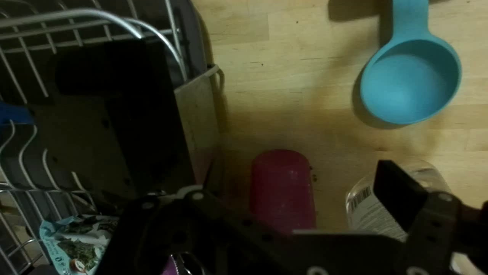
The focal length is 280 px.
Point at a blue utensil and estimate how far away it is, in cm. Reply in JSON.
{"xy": [410, 80], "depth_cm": 24.5}
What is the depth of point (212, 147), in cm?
23.5
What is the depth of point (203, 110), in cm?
21.7
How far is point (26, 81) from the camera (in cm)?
28.1
